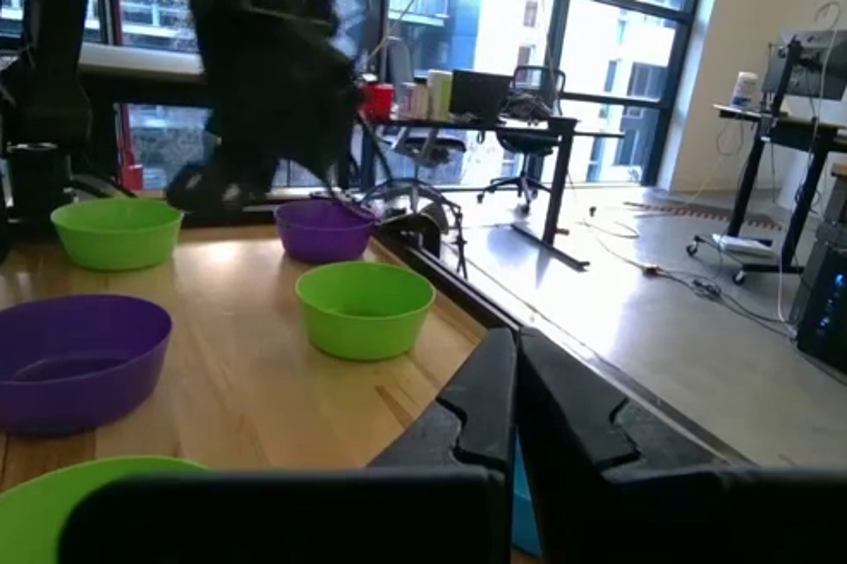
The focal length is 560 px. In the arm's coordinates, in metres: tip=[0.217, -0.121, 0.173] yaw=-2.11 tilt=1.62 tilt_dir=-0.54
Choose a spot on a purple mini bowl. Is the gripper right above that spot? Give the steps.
Purple mini bowl: pixel (55, 360)
Spot straight below the gripper: below the image
Gap right in the image: about -0.282 m
Gap up in the image: about 0.250 m
Image right, in the arm's axes = (cos(yaw), sin(yaw)) = (cos(-2.11), sin(-2.11)) = (-0.513, -0.858)
Image up, in the arm's axes = (-sin(yaw), cos(yaw)) = (0.858, -0.513)
Move = gap right * image right + gap up * image up = -0.282 * (-0.513, -0.858) + 0.250 * (0.858, -0.513) = (0.359, 0.114) m
New position = tip + move = (0.217, -0.121) + (0.359, 0.114) = (0.576, -0.007) m
Length of the move = sqrt(0.359^2 + 0.114^2) = 0.377 m
Lined up (within 0.02 m)? 0.377 >= 0.02, so no
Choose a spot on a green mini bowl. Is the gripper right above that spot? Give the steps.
Green mini bowl: pixel (11, 530)
Spot straight below the gripper: below the image
Gap right in the image: about -0.184 m
Gap up in the image: about 0.085 m
Image right, in the arm's axes = (cos(yaw), sin(yaw)) = (cos(-2.11), sin(-2.11)) = (-0.513, -0.858)
Image up, in the arm's axes = (-sin(yaw), cos(yaw)) = (0.858, -0.513)
Move = gap right * image right + gap up * image up = -0.184 * (-0.513, -0.858) + 0.085 * (0.858, -0.513) = (0.167, 0.114) m
New position = tip + move = (0.217, -0.121) + (0.167, 0.114) = (0.384, -0.007) m
Length of the move = sqrt(0.167^2 + 0.114^2) = 0.202 m
Lined up (within 0.02 m)? 0.202 >= 0.02, so no
